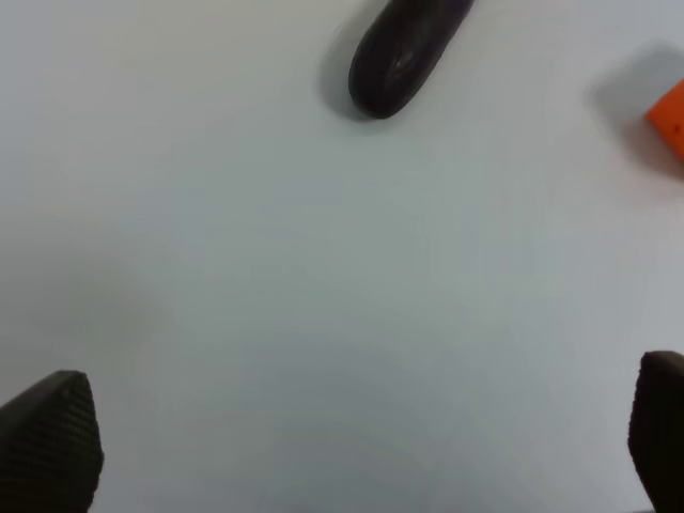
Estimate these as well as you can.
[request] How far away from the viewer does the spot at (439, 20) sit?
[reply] The depth at the spot at (439, 20) is 31.0 cm.
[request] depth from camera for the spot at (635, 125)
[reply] The z-distance from the camera to the spot at (635, 125) is 31.9 cm.
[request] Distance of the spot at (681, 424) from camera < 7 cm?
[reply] no
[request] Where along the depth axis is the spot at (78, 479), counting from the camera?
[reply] The range from the camera to the spot at (78, 479) is 11.1 cm.
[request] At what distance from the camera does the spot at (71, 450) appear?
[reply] The camera sees the spot at (71, 450) at a depth of 10.9 cm.
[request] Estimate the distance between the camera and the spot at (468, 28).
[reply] Along the camera's viewing axis, the spot at (468, 28) is 34.8 cm out.
